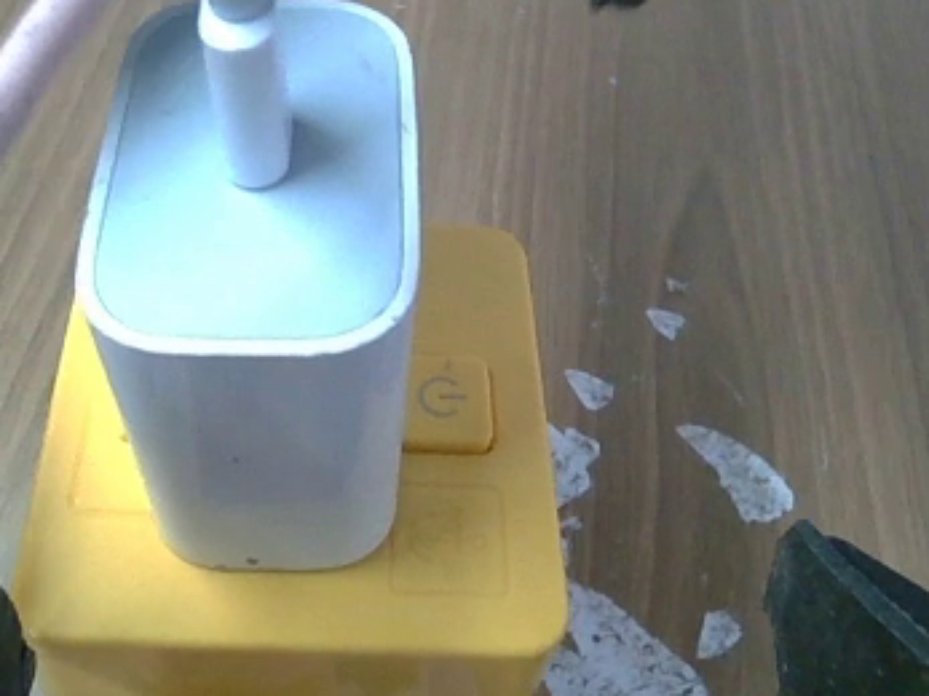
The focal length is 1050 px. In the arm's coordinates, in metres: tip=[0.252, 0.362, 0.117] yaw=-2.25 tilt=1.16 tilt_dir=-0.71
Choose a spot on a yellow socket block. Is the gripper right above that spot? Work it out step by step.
Yellow socket block: pixel (400, 662)
Going straight down, the gripper lands at: (385, 664)
Offset right in the picture ≈ 0.002 m
Offset up in the picture ≈ 0.001 m
Picture right, in the arm's axes = (cos(yaw), sin(yaw)) = (cos(-2.25), sin(-2.25)) = (-0.628, -0.778)
Picture up, in the arm's axes = (-sin(yaw), cos(yaw)) = (0.778, -0.628)
Move = offset right × picture right + offset up × picture up = 0.002 × (-0.628, -0.778) + 0.001 × (0.778, -0.628) = (0.000, -0.002) m
New position = tip + move = (0.252, 0.362) + (0.000, -0.002) = (0.252, 0.360) m
Distance to move = √(0.000² + (-0.002)²) = 0.002 m
Lined up (within 0.02 m)? 0.002 < 0.02, so yes
